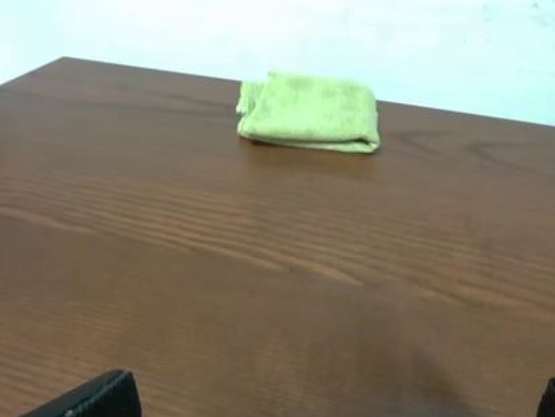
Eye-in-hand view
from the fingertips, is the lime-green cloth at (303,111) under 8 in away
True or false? False
